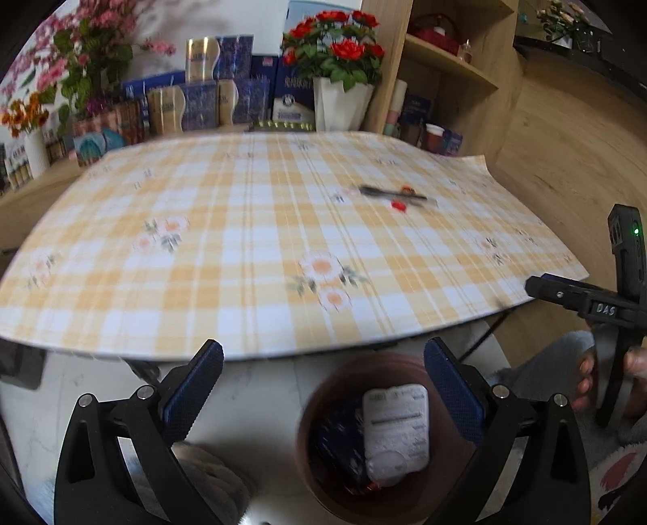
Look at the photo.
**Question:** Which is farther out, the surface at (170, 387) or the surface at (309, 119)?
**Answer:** The surface at (309, 119), I'd say.

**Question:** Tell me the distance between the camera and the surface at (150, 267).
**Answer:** Estimated at 196 millimeters.

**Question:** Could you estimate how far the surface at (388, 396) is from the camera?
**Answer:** Looks like 361 millimeters.

